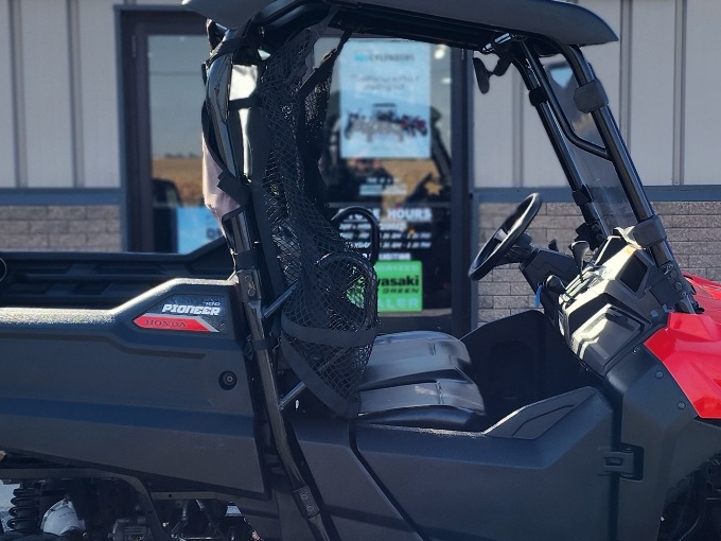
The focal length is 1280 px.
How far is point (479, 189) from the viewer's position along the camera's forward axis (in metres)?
8.35

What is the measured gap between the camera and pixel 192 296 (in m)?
3.61

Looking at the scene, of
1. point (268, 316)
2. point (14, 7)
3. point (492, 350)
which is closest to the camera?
point (268, 316)

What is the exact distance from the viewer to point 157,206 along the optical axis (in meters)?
8.50

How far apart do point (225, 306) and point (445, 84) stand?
5.09 m

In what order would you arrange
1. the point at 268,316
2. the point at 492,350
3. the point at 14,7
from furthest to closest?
the point at 14,7 → the point at 492,350 → the point at 268,316

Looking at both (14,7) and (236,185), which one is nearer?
(236,185)

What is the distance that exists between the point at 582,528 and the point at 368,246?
4.37ft

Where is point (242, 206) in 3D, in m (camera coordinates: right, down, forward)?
(-0.33, -0.18, 3.60)

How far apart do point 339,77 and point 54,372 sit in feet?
16.9

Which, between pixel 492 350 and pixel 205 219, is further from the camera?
pixel 205 219

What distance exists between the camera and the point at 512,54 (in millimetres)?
3835

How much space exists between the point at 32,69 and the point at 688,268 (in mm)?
4419

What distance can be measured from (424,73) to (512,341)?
4.28 metres

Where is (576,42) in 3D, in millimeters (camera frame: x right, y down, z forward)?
(617, -648, 3626)

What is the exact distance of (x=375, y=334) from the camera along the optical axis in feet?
12.8

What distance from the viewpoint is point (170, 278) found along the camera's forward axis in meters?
4.94

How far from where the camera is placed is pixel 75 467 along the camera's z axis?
3677 mm

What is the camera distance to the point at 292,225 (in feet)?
12.1

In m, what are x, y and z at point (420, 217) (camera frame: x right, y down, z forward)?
(0.40, -0.35, 8.49)

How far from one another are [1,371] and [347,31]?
1363 millimetres

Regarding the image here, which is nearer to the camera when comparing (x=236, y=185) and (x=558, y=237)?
(x=236, y=185)

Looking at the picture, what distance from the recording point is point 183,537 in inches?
152
